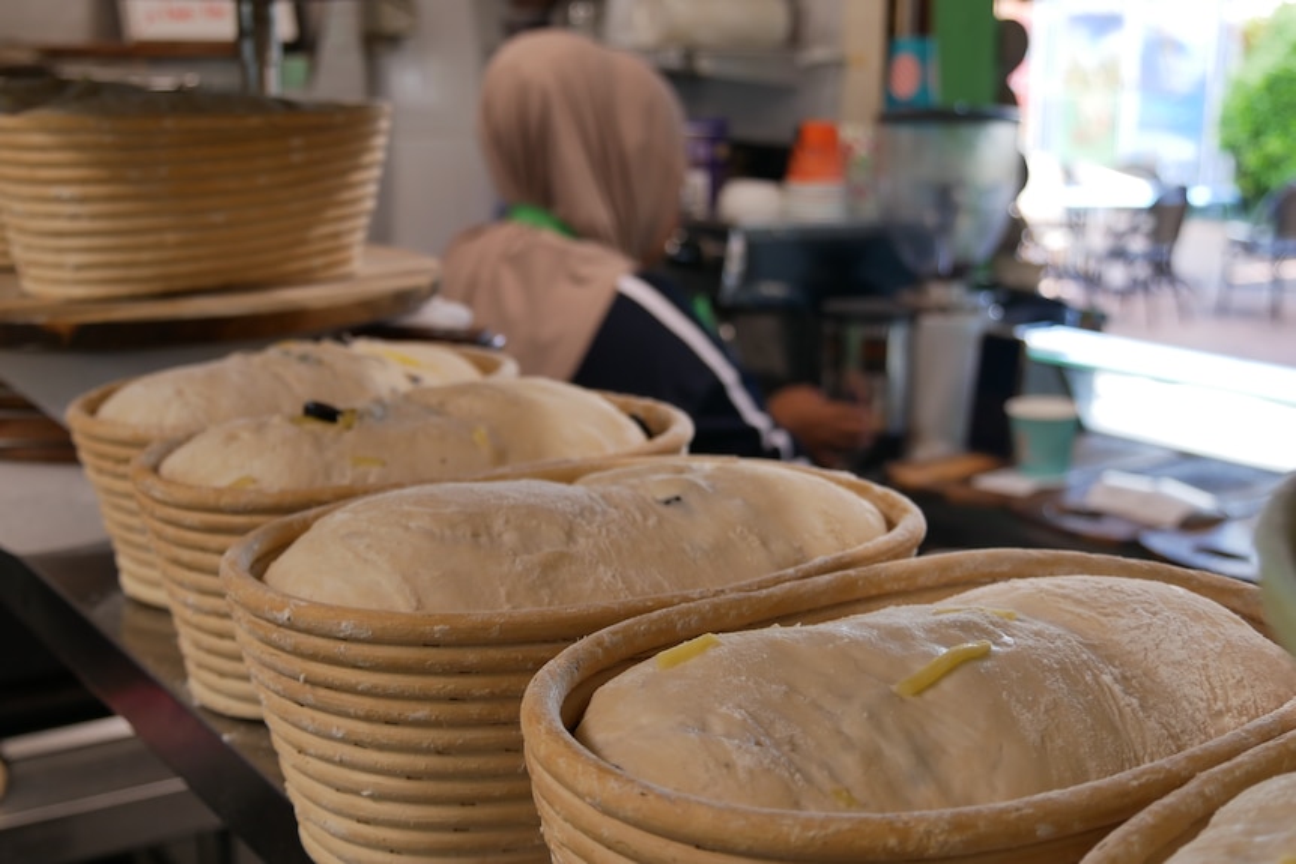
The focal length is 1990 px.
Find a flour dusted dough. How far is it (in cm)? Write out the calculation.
Position in the image: (572, 538)
Edge pixels: (269, 570), (874, 507)
Span in the image = sqrt((874 - 269)^2 + (570 - 507)^2) = 608 px
Real span ≈ 23.4 cm
Distance from the camera = focal length * real span / span in the image = 1990 * 23.4 / 608 = 76.6 cm
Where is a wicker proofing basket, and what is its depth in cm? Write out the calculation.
Position in the image: (244, 511)
Edge pixels: (163, 583), (681, 412)
Span in the image = sqrt((681 - 163)^2 + (583 - 412)^2) = 545 px
Real span ≈ 22.6 cm
Distance from the camera = focal length * real span / span in the image = 1990 * 22.6 / 545 = 82.5 cm
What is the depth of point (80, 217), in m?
1.015
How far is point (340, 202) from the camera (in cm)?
108.3
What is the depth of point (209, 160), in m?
1.023
